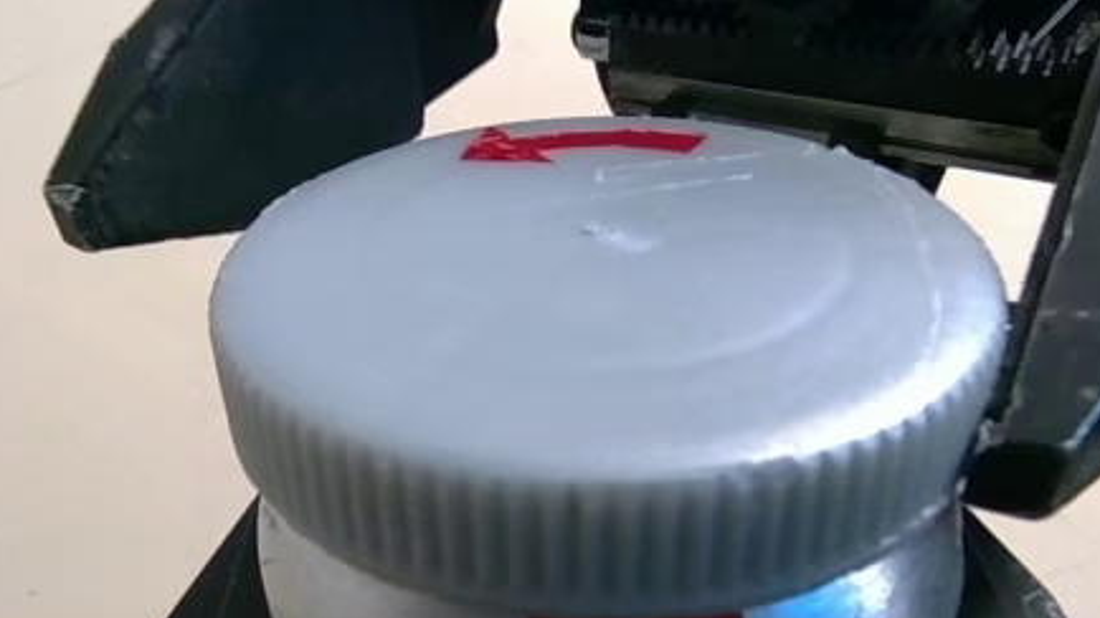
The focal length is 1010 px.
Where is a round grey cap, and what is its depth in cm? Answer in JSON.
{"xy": [601, 371], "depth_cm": 6.2}
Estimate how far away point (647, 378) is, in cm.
6.2
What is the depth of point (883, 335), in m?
0.066
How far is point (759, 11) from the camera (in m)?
0.147
